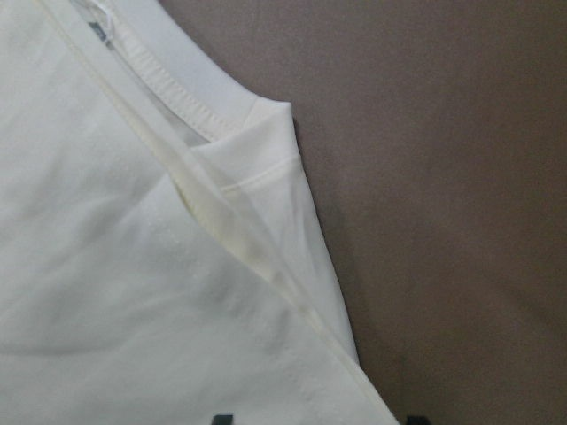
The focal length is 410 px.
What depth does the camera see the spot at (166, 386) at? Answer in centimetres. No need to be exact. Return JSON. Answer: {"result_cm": 16}
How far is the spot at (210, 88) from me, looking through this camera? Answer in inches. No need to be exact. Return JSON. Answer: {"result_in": 7}
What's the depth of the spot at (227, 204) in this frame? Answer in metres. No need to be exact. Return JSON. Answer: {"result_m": 0.17}
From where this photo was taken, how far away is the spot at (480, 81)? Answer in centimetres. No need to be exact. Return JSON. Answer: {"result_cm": 16}
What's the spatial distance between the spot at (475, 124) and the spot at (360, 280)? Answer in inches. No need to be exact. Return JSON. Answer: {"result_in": 3}
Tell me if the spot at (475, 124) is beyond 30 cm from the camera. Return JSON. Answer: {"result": false}
